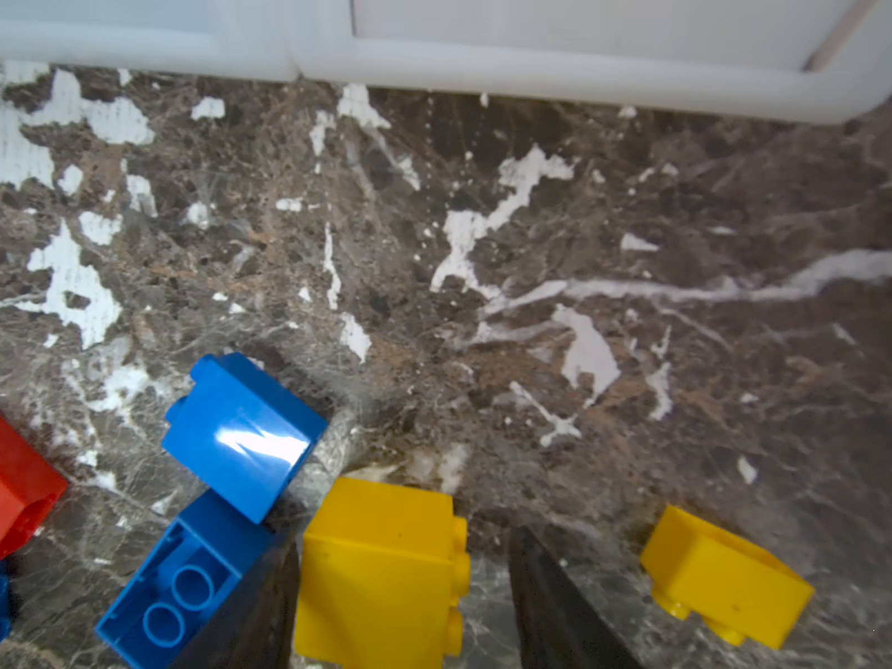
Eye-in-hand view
Query: To push the bin lip closer to the blue brick @ column 246, row 441, which way in the camera image should the gripper shove it, left or right?
Result: left
Query: Suppose the image is mirrored top-to-bottom; is the bin lip then positioned higher in it than the yellow lego @ column 377, row 572?
Result: no
Query: Cropping away the half of the image with the blue brick @ column 246, row 441, which half would be kept, left or right?
Result: right
Query: Cropping away the upper part of the picture bit by bit, which of the bin lip or the yellow lego @ column 377, row 572 is the last to remain?
Result: the yellow lego
Query: Spin the picture half a turn in its own plane. Which side of the yellow lego @ column 377, row 572 is the bin lip on then, left or right?
Result: left
Query: A laser rangefinder at the camera fires one pulse that strikes both the blue brick @ column 246, row 441 and the bin lip. Does the reflection off the blue brick @ column 246, row 441 come back earlier?
Result: no
